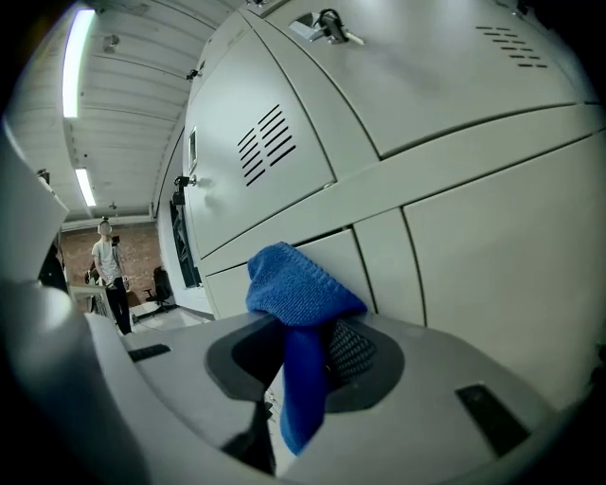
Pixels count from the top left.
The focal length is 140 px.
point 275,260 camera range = 10 centimeters.
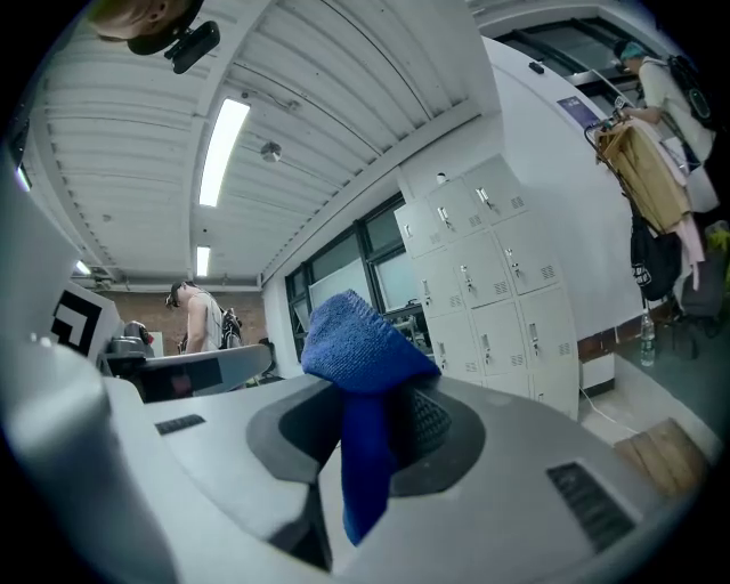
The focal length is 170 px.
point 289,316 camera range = 405 centimeters.
